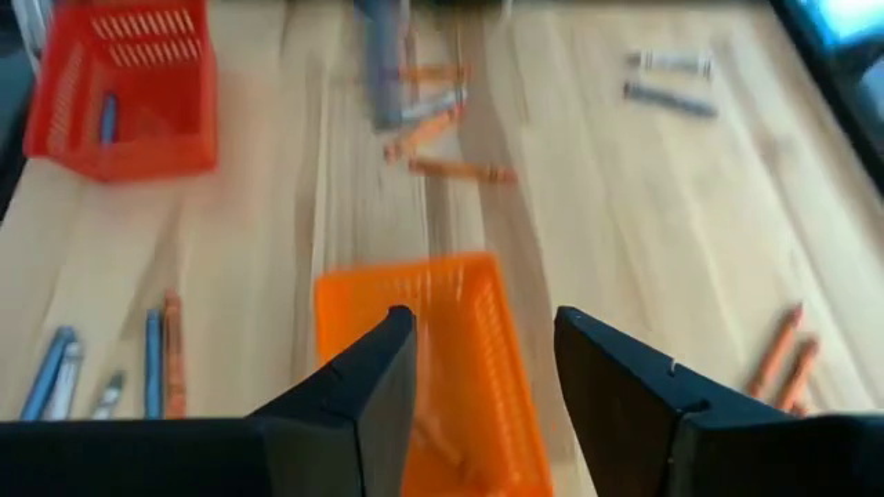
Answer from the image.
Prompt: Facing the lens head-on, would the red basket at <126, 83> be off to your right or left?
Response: Right.

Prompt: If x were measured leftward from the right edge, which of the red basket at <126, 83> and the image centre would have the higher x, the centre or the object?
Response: The object.

